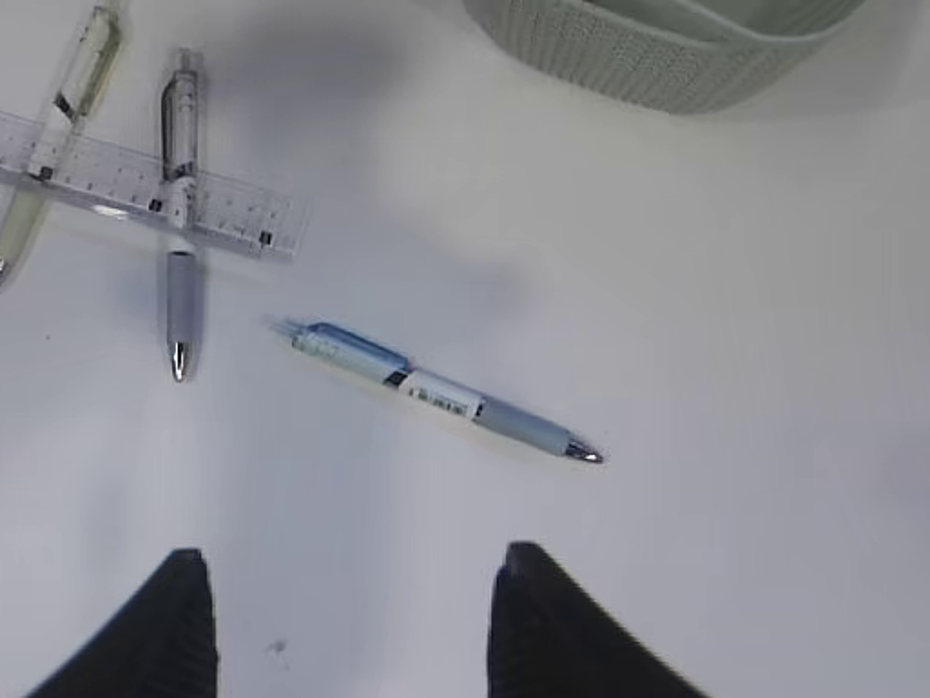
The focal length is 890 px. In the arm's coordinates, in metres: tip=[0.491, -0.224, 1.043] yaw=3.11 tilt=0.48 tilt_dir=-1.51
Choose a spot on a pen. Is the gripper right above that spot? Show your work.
Pen: pixel (323, 341)
Going straight down, the gripper lands at: (364, 476)
Gap right in the image: about -0.017 m
Gap up in the image: about 0.057 m
Image right, in the arm's axes = (cos(yaw), sin(yaw)) = (cos(3.11), sin(3.11)) = (-1.000, 0.032)
Image up, in the arm's axes = (-sin(yaw), cos(yaw)) = (-0.032, -1.000)
Move = gap right * image right + gap up * image up = -0.017 * (-1.000, 0.032) + 0.057 * (-0.032, -1.000) = (0.015, -0.058) m
Target = tip + move = (0.491, -0.224) + (0.015, -0.058) = (0.506, -0.282) m
Distance to move = sqrt(0.015^2 + (-0.058)^2) = 0.060 m
Lined up (within 0.02 m)? 0.060 >= 0.02, so no
